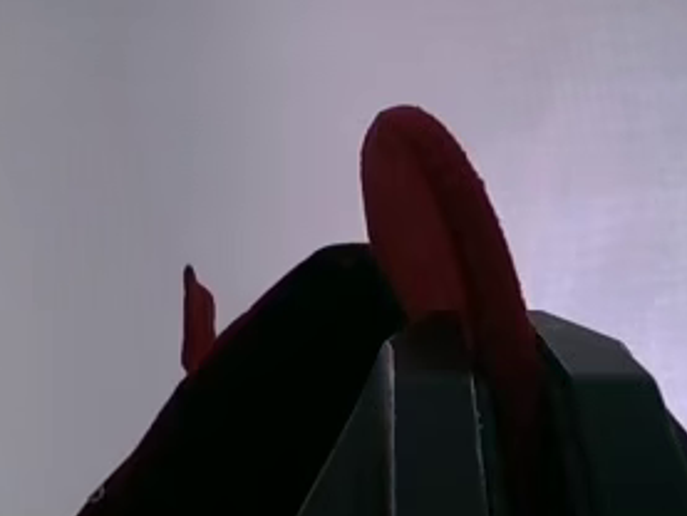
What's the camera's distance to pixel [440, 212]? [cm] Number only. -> 9.1
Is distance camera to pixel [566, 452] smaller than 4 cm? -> No
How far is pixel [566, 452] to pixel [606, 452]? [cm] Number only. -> 0.3
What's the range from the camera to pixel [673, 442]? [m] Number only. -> 0.071
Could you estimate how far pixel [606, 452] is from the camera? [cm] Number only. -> 6.9
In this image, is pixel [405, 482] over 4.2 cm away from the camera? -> Yes
